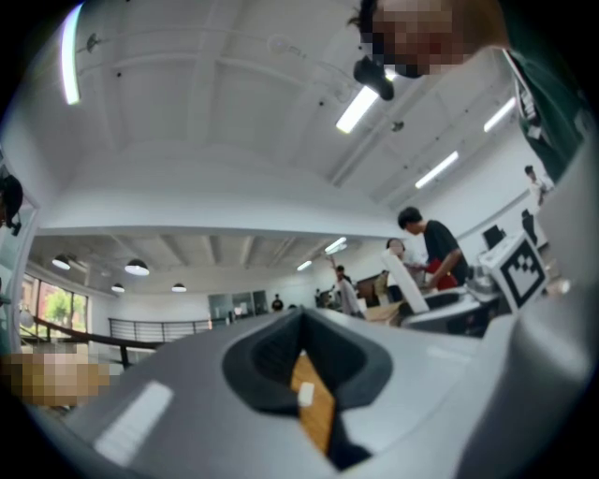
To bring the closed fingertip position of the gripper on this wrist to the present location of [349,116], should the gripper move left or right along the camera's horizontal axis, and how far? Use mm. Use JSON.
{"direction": "right", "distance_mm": 547}

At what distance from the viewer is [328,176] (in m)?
3.119

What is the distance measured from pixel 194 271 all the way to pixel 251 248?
126.58 inches

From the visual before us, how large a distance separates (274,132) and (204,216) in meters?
1.849

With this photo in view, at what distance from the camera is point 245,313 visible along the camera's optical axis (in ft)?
20.069

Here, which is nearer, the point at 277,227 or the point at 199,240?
the point at 277,227

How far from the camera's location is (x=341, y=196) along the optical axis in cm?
296.5

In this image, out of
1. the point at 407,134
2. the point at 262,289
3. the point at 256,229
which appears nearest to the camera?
the point at 256,229

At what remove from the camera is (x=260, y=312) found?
6412 millimetres

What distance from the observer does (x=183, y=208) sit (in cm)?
134.7

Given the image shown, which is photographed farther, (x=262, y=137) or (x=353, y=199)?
(x=353, y=199)

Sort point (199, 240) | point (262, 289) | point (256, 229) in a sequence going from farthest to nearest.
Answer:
point (262, 289) > point (199, 240) > point (256, 229)

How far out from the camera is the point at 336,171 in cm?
303.0

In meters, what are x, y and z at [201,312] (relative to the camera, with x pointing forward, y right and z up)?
(4.959, -4.284, -3.142)

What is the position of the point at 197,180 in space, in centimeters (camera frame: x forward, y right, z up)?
(159.6, -142.6, 81.7)

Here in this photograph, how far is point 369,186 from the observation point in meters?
3.516

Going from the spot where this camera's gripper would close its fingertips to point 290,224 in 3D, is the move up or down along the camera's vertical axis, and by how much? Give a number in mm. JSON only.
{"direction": "up", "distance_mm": 255}

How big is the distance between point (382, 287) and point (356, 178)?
3.402m

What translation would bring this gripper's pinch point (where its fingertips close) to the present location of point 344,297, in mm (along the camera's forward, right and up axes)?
(1347, 477, -596)

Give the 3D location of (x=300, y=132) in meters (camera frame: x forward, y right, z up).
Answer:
(2.113, -0.001, 1.871)

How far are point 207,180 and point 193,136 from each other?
1.012 metres

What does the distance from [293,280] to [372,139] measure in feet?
22.698

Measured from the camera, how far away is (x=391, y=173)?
10.399 ft

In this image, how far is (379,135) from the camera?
211.6 cm

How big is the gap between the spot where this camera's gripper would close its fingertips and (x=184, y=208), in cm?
189.1

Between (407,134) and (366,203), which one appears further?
(366,203)

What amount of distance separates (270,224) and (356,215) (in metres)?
1.957
